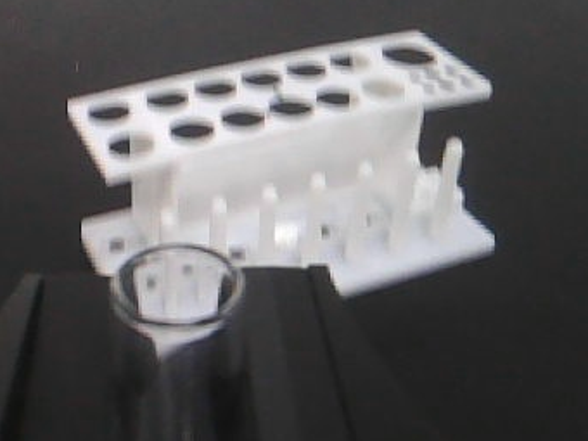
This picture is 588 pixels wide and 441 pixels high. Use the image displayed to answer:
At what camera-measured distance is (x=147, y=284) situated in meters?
0.103

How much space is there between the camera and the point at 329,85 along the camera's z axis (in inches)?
18.32

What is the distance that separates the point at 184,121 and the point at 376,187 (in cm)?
12.3

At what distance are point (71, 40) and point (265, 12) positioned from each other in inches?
6.95

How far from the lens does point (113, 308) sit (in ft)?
0.325

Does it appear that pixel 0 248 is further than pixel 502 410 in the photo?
Yes

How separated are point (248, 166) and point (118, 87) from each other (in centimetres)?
23.8

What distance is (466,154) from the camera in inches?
23.25

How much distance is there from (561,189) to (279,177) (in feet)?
0.684

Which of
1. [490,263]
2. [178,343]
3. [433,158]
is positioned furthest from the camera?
[433,158]

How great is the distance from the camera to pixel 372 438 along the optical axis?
84mm

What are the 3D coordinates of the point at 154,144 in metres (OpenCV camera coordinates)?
(-0.067, -0.037, 0.410)

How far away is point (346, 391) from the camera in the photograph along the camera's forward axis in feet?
0.297

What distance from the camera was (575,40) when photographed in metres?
0.736

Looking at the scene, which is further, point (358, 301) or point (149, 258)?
point (358, 301)

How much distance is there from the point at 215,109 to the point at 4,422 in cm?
36.6

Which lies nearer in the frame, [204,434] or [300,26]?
[204,434]

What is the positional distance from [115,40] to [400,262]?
0.333 m

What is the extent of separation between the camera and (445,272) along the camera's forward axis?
1.628 ft

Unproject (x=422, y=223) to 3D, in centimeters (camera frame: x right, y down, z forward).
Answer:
(7.4, 0.1, 51.6)

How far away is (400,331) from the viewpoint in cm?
45.8

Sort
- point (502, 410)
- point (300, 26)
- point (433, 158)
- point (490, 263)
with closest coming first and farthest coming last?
1. point (502, 410)
2. point (490, 263)
3. point (433, 158)
4. point (300, 26)

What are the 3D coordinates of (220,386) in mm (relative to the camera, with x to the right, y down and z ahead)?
(-8, 18, 97)
